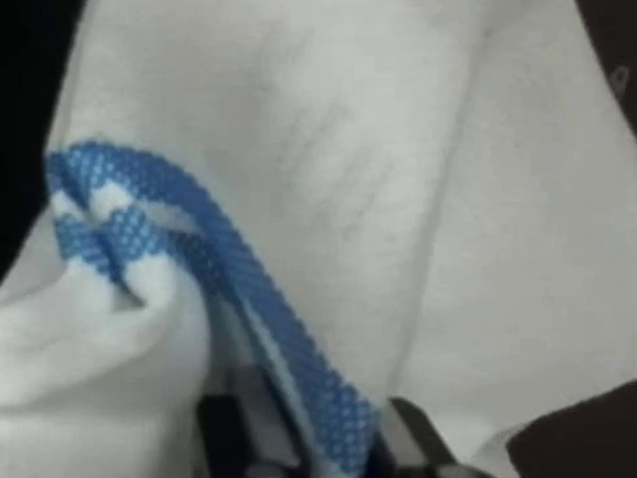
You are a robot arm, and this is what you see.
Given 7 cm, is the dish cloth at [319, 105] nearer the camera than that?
nope
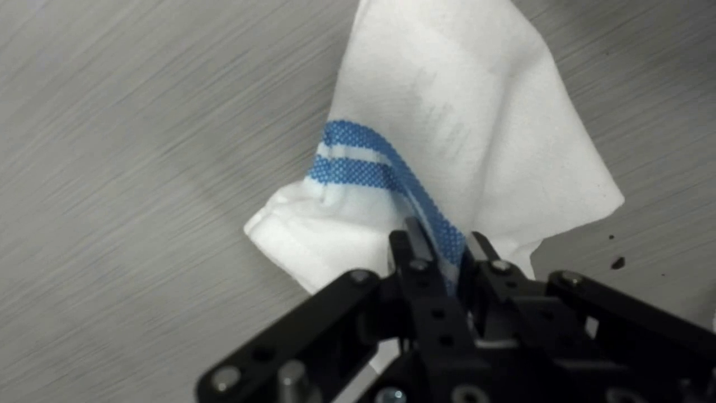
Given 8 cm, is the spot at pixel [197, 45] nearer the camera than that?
nope
